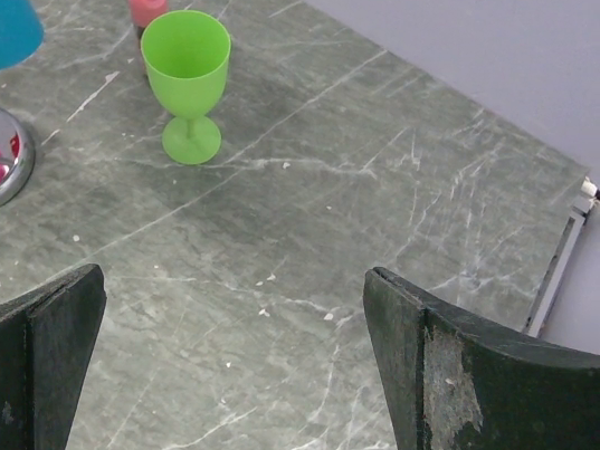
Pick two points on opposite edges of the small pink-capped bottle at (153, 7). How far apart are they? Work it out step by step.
Actual span: about 4.2 cm
Opposite edges: (130, 14), (167, 4)
Span in the image = sqrt((167 - 130)^2 + (14 - 4)^2) = 38 px
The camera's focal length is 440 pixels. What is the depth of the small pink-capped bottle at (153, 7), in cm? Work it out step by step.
Depth = focal length * actual span / span in the image = 440 * 4.2 / 38 = 48.6 cm
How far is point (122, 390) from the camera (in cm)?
44.7
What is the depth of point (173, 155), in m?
0.55
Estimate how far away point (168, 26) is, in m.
0.42
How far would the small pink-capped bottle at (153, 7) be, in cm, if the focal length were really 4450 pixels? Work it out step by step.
Depth = focal length * actual span / span in the image = 4450 * 4.2 / 38 = 491.8 cm
